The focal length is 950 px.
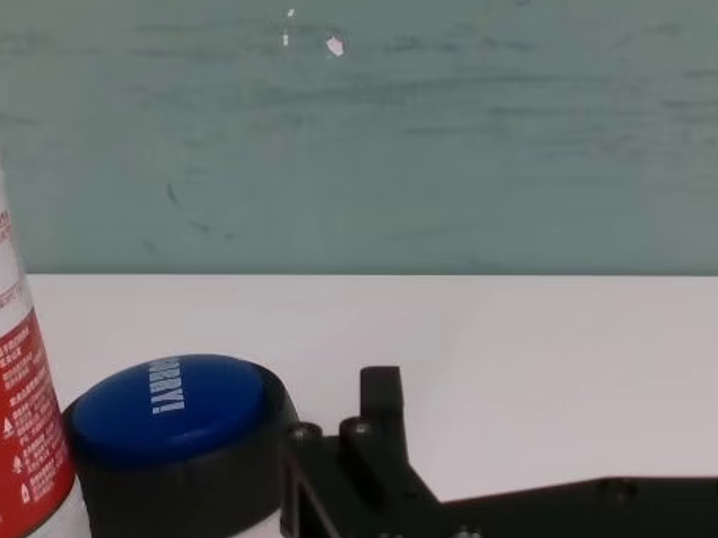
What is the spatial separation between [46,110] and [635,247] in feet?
1.080

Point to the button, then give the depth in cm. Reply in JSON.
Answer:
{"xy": [175, 441], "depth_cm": 29.5}

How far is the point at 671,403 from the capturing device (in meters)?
0.358

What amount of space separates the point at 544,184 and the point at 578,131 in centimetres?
3.2

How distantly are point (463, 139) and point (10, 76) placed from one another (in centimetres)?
25.9

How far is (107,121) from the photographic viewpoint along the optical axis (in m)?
0.530

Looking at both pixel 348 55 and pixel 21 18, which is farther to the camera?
pixel 21 18

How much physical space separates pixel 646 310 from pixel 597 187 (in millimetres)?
68

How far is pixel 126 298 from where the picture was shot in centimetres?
52.2

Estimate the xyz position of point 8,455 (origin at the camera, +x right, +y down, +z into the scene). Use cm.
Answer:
(-8.8, 4.7, 24.3)

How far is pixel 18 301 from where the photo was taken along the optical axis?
0.247m

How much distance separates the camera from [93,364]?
445mm

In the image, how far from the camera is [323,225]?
0.516 meters

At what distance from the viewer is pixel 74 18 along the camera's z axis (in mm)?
512

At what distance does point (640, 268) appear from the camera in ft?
1.565

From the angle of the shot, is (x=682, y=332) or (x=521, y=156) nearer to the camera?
(x=682, y=332)

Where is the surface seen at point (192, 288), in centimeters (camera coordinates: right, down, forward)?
(-9.1, 1.1, 52.4)

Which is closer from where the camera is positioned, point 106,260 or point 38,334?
point 38,334
